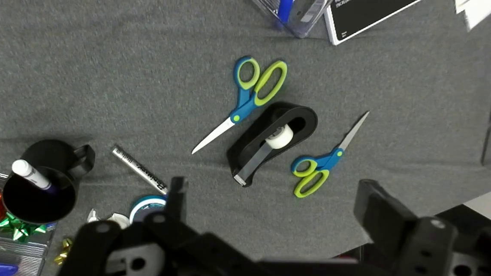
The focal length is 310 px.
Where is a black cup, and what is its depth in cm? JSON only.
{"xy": [46, 155], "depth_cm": 40.1}
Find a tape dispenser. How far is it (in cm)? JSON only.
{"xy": [238, 150], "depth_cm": 51.0}
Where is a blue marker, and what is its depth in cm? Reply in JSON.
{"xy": [137, 168], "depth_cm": 50.6}
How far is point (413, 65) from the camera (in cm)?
57.7
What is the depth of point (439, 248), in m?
0.094
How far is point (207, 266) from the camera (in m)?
0.084
